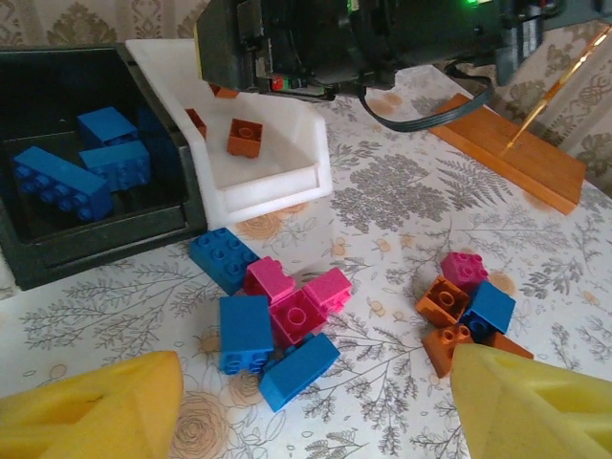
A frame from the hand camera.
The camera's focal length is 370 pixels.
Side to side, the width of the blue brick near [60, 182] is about 3.3 centimetres.
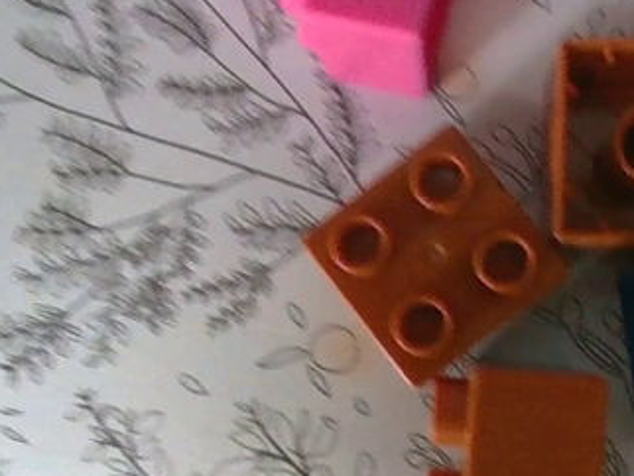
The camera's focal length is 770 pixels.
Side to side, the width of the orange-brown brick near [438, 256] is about 3.0 centimetres.
